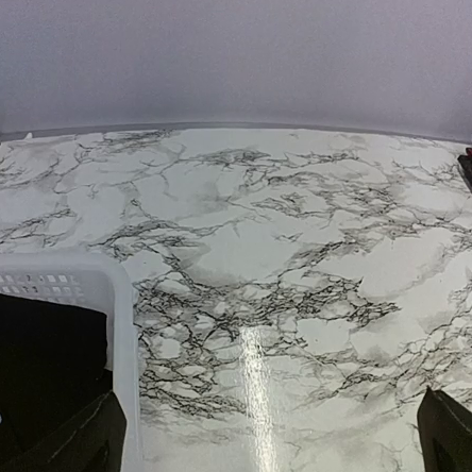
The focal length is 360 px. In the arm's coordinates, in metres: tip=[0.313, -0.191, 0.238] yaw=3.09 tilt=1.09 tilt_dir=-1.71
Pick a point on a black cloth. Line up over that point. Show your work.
Black cloth: at (33, 371)
Where the gripper would land: (231, 451)
Gap right in the image: about -0.177 m
Gap up in the image: about 0.043 m
Image right, in the arm's axes = (cos(yaw), sin(yaw)) = (cos(3.09), sin(3.09)) = (-0.999, 0.052)
Image up, in the arm's axes = (-sin(yaw), cos(yaw)) = (-0.052, -0.999)
Move = gap right * image right + gap up * image up = -0.177 * (-0.999, 0.052) + 0.043 * (-0.052, -0.999) = (0.175, -0.052) m
New position = tip + move = (0.313, -0.191) + (0.175, -0.052) = (0.488, -0.243) m
Distance to move = sqrt(0.175^2 + (-0.052)^2) = 0.183 m
Lined up before the move (within 0.02 m)? 0.183 >= 0.02, so no
